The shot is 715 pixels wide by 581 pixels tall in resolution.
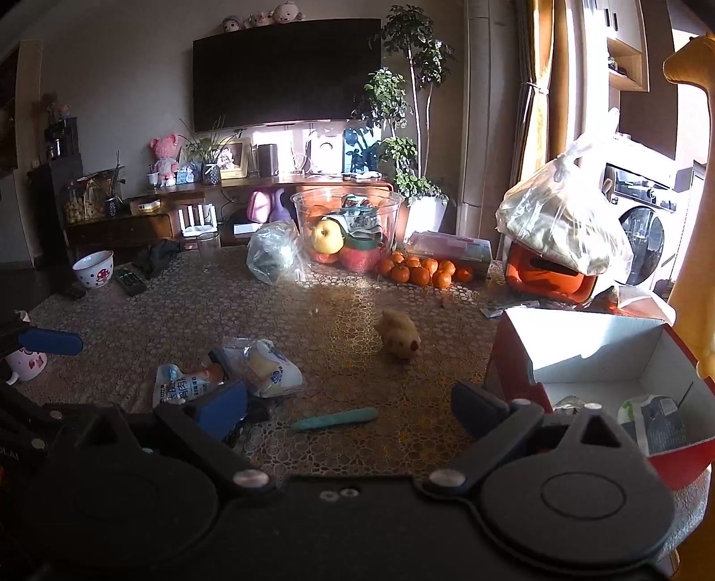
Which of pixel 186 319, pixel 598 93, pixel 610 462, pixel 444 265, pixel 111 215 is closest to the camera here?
pixel 610 462

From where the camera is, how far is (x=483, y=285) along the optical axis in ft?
2.090

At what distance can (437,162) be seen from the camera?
1734mm

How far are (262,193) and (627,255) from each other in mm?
1814

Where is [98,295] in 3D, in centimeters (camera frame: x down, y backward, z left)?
(-2.2, -59.7, 57.2)

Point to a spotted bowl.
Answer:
[94,268]

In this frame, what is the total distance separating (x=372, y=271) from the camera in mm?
681

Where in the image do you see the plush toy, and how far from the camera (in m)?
(400,335), 0.422 m

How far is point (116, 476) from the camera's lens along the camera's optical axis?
0.045m

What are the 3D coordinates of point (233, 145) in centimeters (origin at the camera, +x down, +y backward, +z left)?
(-103.9, -189.9, 76.0)

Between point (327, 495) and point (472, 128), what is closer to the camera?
point (327, 495)

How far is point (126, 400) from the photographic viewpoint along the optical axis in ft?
1.144

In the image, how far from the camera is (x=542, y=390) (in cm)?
23.1

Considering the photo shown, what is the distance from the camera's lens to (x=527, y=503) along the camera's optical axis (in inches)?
1.69

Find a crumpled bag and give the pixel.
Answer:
(273, 253)

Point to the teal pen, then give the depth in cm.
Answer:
[335, 418], 33.8 cm

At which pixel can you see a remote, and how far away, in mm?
(130, 282), 626 mm

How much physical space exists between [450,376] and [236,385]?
1.110ft

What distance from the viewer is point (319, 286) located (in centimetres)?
63.0

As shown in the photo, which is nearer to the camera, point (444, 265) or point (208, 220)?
point (444, 265)

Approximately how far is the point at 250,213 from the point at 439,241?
1474 millimetres

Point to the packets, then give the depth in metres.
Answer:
(264,367), 0.347 metres

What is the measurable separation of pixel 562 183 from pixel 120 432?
616 millimetres
